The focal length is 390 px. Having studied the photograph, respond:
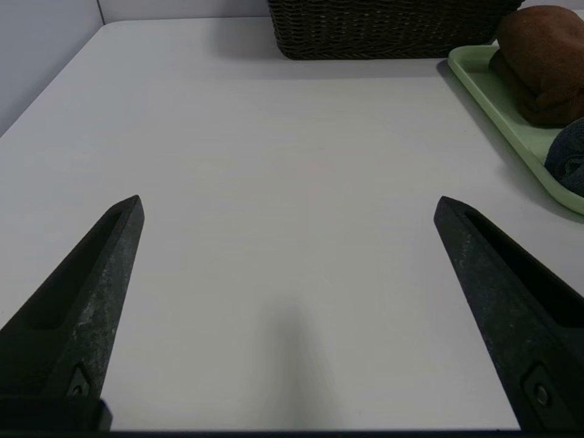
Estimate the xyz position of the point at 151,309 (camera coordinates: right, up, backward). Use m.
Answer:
(-0.078, -0.050, -0.212)

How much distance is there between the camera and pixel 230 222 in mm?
260

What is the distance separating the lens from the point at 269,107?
366 millimetres

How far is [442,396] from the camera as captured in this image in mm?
186

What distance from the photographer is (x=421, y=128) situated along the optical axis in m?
0.344

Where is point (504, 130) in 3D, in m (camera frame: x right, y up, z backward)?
(0.167, 0.070, -0.326)

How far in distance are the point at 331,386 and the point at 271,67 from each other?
347 mm

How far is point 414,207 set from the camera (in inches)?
10.82

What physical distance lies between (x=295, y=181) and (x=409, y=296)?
0.116 metres

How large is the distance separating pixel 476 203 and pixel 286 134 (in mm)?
154

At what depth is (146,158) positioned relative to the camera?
308 millimetres

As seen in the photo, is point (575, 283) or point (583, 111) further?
point (583, 111)

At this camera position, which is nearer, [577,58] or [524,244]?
[524,244]

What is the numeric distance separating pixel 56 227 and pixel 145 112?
15.3 cm

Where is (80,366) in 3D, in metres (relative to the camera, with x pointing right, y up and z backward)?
(-0.041, -0.029, -0.072)

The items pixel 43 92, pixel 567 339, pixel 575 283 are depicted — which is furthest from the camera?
pixel 43 92

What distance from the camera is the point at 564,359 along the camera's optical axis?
74 millimetres

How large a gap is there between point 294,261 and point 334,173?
0.090 m

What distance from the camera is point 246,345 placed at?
19.9cm

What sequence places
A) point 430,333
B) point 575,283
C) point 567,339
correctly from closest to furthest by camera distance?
point 567,339 → point 430,333 → point 575,283

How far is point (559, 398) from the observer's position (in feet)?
0.246

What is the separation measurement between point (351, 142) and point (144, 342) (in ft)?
0.726

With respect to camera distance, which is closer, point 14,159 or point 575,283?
point 575,283
